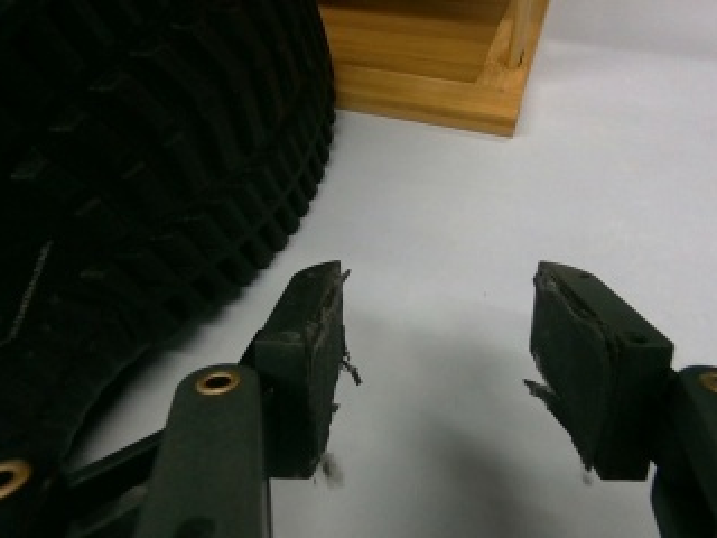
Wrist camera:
Question: Say which is more distant from the camera: the surface at (59, 75) or the corner post located at (514, 45).
Answer: The corner post located at (514, 45).

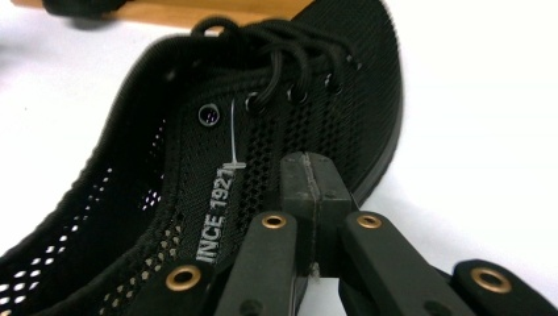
Question: Say which is more distant from the camera: the surface at (416, 181) or the surface at (48, 148).
Answer: The surface at (48, 148).

